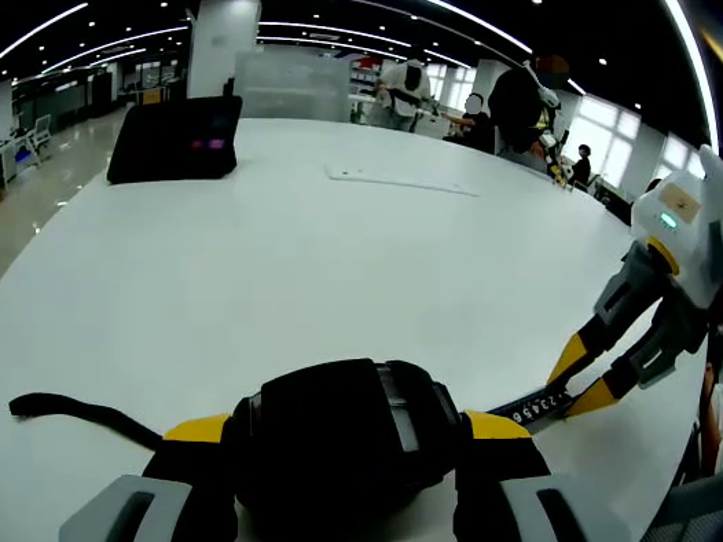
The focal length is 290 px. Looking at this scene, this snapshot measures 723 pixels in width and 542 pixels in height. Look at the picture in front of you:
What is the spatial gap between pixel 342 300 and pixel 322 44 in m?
7.08

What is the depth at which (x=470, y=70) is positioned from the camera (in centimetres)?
535.6

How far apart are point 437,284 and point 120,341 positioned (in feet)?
0.93

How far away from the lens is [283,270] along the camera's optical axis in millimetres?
252

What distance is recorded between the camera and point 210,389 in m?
0.15

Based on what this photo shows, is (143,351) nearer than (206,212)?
Yes

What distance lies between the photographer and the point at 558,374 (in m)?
0.18

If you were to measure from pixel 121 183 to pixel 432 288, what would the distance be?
0.50 meters

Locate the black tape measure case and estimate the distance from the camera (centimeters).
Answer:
[341, 443], 6.9 centimeters

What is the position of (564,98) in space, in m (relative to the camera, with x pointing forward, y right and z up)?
(4.267, 4.339, 3.753)

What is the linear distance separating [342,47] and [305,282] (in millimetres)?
7058

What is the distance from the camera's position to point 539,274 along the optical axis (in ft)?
1.14

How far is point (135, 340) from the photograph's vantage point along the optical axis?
6.16 inches

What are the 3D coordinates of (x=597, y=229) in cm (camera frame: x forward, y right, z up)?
(71.4, 77.0, 14.8)

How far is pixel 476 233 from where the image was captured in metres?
0.40

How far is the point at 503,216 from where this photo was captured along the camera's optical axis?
19.65 inches

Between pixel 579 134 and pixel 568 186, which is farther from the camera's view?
pixel 579 134

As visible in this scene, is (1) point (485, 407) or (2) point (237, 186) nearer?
(1) point (485, 407)
